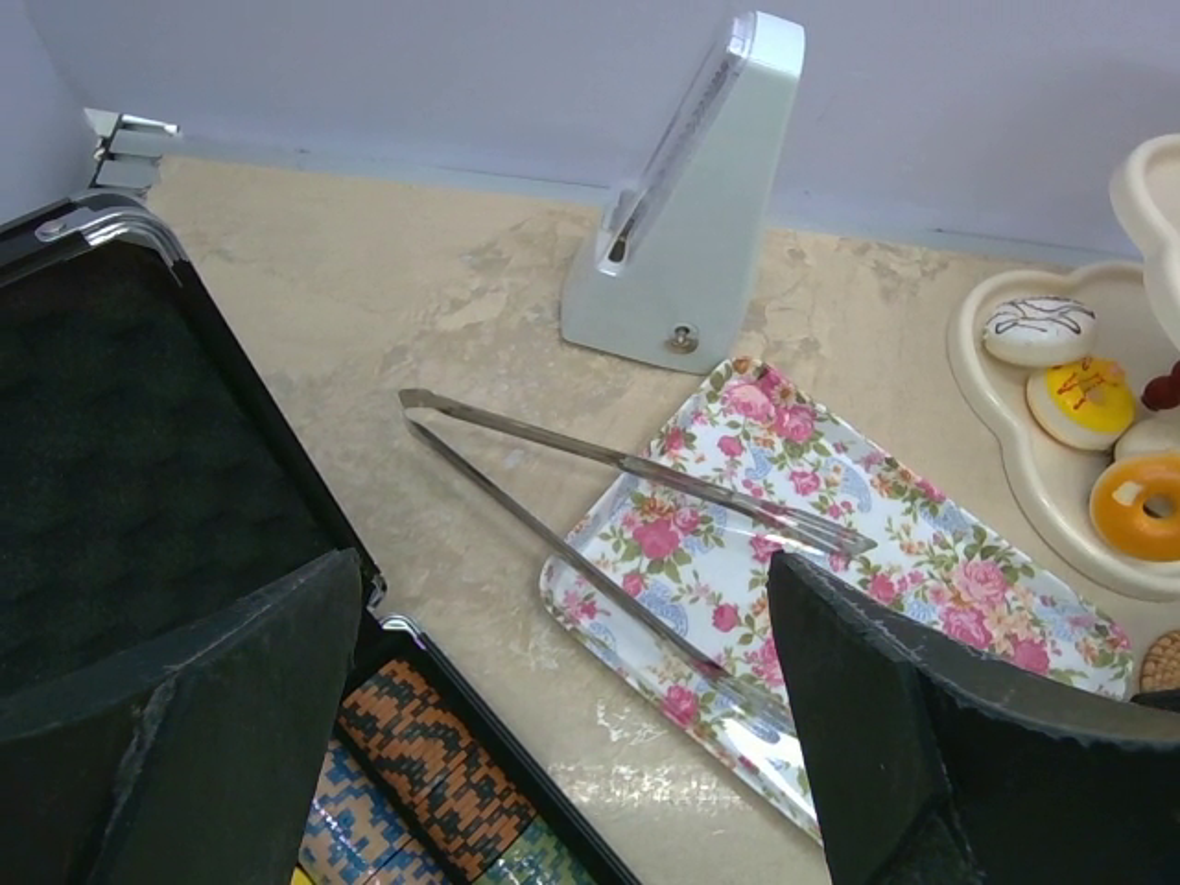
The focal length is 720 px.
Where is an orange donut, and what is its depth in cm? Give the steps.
Pixel: (1136, 489)
Endpoints: (1134, 458), (1134, 557)
Size in pixels = 557 - 458 = 99 px
Actual size ≈ 6.1 cm
Distance from the camera = focal length * actual size / size in pixels = 720 * 6.1 / 99 = 44.4 cm
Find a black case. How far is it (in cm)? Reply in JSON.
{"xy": [100, 284], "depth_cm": 18.9}
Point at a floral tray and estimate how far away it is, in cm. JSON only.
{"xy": [690, 557], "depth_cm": 40.8}
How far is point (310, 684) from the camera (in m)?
0.120
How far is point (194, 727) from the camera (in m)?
0.085
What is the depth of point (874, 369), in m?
0.495
